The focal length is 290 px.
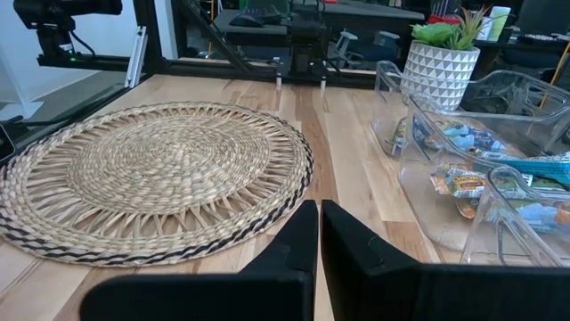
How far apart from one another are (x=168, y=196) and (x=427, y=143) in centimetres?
30.1

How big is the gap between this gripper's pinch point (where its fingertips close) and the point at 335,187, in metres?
0.26

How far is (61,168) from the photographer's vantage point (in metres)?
0.35

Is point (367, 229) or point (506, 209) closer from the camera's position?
point (367, 229)

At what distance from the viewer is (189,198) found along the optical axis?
12.41 inches

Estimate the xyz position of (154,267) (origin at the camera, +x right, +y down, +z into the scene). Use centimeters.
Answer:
(-11.1, 8.9, 24.3)

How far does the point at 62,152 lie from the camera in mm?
373

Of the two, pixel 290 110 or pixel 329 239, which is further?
pixel 290 110

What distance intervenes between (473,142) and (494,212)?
0.26 m

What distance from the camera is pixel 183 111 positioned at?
514mm

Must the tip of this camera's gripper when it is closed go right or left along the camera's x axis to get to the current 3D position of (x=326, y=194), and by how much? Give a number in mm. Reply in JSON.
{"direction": "right", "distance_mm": 38}

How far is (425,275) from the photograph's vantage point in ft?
0.12

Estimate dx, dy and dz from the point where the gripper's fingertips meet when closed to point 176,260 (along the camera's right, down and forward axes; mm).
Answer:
(-104, 66, 139)

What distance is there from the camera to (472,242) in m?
0.24

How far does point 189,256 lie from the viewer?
0.25m

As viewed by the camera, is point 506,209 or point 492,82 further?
point 492,82

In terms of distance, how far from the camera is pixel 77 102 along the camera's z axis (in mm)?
561

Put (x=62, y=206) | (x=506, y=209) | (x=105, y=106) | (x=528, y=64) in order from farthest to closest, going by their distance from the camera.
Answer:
1. (x=528, y=64)
2. (x=105, y=106)
3. (x=62, y=206)
4. (x=506, y=209)

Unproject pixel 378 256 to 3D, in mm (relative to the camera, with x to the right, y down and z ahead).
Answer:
(20, 21, 63)

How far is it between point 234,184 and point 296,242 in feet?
0.92

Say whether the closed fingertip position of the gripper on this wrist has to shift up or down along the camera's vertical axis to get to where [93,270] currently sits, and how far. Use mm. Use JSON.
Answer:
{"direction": "down", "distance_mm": 71}

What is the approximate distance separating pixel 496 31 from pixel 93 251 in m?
2.63

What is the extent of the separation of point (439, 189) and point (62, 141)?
49.1cm

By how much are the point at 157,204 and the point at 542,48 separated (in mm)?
3199

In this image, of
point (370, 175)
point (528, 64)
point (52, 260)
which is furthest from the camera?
point (528, 64)

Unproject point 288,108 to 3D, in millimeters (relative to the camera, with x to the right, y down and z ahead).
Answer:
(4, -106, 577)

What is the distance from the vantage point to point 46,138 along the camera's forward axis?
395mm
